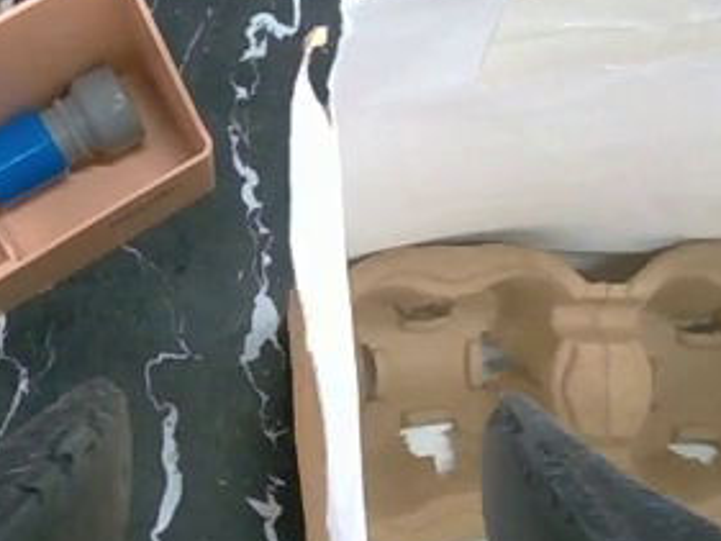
As for pixel (681, 329) and pixel (632, 178), the farther away is pixel (681, 329).
Looking through the camera, pixel (696, 175) is about 0.327 metres away.
The camera is separated from pixel (506, 239) by 0.379 metres.
As the crow flies, pixel (155, 198) to pixel (632, 178) is 0.180 metres.
The actual distance between pixel (422, 319) and pixel (696, 175) is close to 0.116 metres.
Pixel (422, 319) has a depth from the camera of 0.403 metres.
The distance of pixel (694, 293) from pixel (506, 239) is about 0.079 metres.
